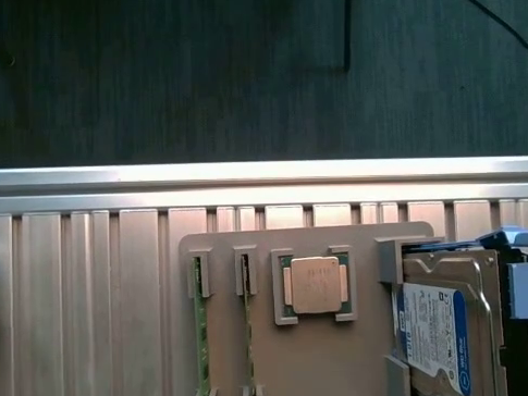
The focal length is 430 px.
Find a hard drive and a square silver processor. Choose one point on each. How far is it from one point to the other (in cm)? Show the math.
Hard drive: pixel (476, 359), depth ≈ 22.2 cm
Square silver processor: pixel (317, 286), depth ≈ 33.3 cm
Offset across the image ≈ 7.4 cm
Depth offset = 33.3 - 22.2 = 11.1 cm
Total distance = sqrt(offset across the image^2 + depth offset^2) = sqrt(7.4^2 + 11.1^2) = 13.3 cm
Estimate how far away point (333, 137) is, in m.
1.229
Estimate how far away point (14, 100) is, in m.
1.186
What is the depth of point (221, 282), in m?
0.345
